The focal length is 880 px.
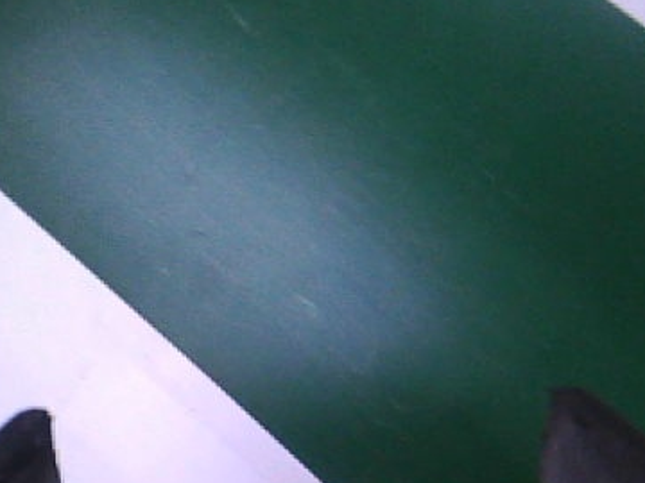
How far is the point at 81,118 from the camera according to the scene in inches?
9.43

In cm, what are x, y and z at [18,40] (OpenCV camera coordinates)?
(-8.5, -5.6, 24.4)

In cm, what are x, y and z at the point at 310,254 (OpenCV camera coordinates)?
(-0.3, 0.4, 23.1)

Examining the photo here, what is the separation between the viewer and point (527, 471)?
221 millimetres

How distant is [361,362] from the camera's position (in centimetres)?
22.6

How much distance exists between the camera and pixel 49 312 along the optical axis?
0.990 feet

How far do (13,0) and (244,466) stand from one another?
161mm

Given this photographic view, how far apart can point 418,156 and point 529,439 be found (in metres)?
0.077

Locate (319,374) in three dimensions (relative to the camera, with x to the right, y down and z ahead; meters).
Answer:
(-0.001, 0.034, 0.226)

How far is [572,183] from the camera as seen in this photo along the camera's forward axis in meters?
0.233

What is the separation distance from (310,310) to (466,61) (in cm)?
7.9

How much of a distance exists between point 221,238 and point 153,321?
0.028 m

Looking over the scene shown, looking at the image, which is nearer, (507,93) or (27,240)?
(507,93)

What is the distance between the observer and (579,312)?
228 millimetres

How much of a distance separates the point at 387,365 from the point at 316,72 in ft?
0.267

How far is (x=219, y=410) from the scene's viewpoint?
0.294m

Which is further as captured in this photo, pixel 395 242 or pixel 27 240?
pixel 27 240

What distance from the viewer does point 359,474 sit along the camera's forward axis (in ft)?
0.726

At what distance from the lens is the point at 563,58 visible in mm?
239

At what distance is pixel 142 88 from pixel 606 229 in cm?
12.9
